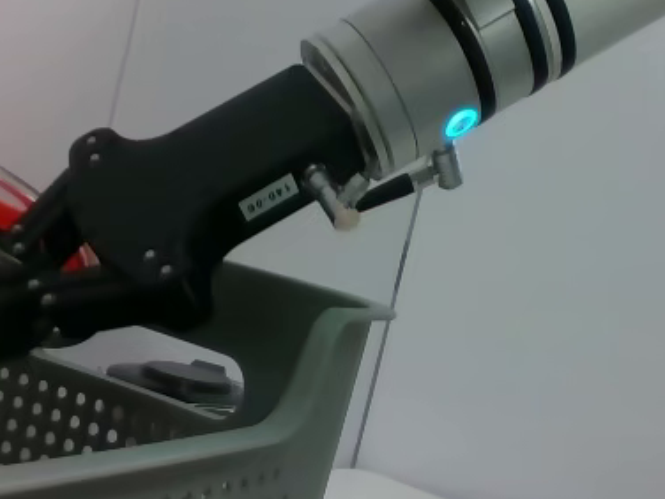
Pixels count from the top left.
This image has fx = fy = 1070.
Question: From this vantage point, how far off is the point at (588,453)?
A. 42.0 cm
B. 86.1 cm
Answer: B

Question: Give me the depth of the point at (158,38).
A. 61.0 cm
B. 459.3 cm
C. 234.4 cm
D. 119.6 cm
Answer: A

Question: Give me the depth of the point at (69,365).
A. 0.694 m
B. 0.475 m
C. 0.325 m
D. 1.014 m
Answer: B

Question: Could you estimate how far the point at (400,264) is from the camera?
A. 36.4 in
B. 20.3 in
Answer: A

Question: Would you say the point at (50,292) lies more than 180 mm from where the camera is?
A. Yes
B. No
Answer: A

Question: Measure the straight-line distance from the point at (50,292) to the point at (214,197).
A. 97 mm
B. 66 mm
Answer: B

